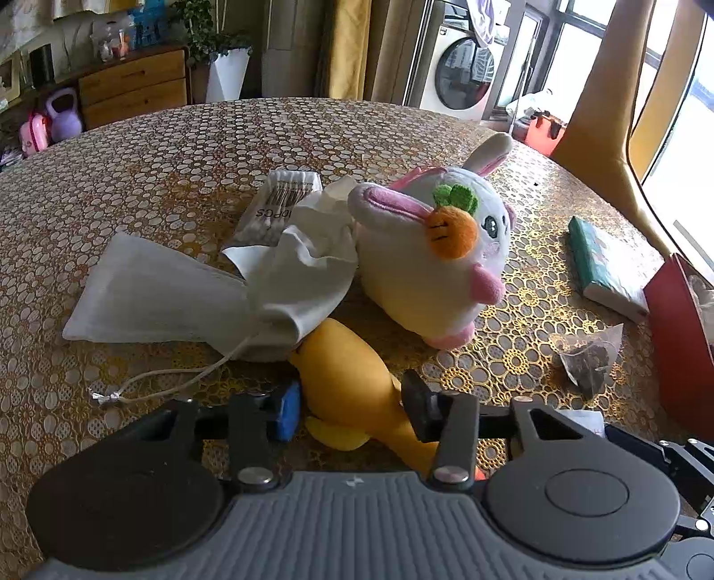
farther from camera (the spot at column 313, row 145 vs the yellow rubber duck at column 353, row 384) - The spot at column 313, row 145.
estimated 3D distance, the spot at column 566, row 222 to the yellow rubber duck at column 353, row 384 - 35.2 cm.
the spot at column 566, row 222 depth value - 33.7 cm.
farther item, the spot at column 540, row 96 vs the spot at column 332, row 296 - The spot at column 540, row 96.
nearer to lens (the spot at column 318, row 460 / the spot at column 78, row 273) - The spot at column 318, row 460.
